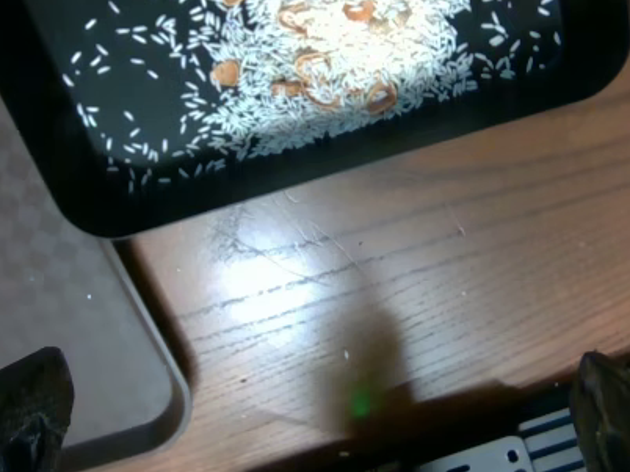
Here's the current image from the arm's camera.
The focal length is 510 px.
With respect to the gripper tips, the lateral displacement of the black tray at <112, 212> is 11 cm to the left.
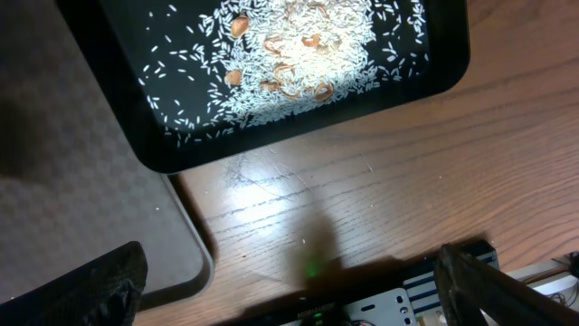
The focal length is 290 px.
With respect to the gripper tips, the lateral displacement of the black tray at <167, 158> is 11 cm to the left.
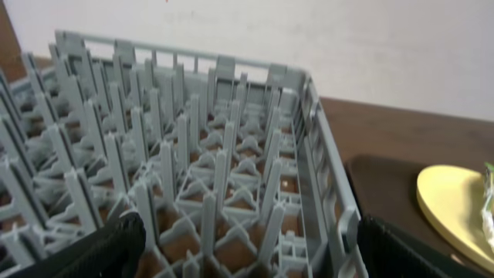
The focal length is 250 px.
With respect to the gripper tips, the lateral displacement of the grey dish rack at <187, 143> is 7 cm to the left.
